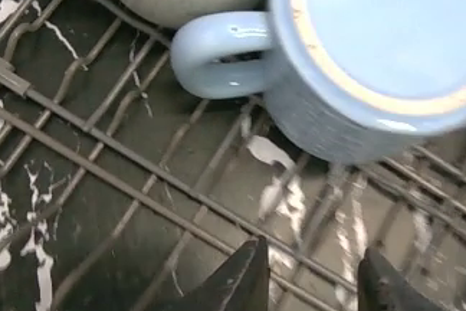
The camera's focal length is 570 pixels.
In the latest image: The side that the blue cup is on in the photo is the right.
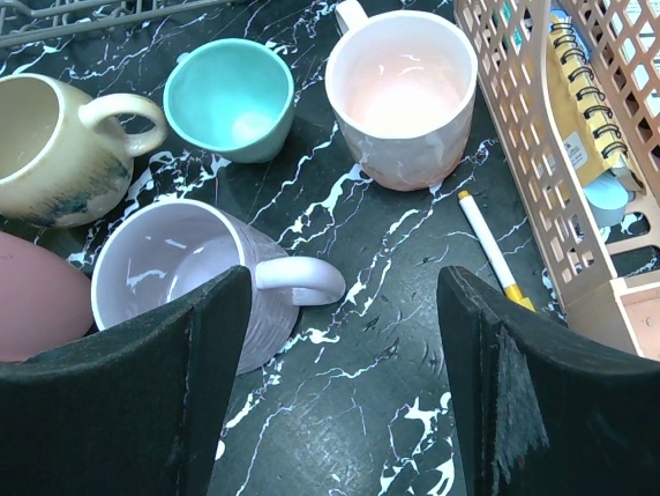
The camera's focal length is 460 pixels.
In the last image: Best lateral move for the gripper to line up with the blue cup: left.
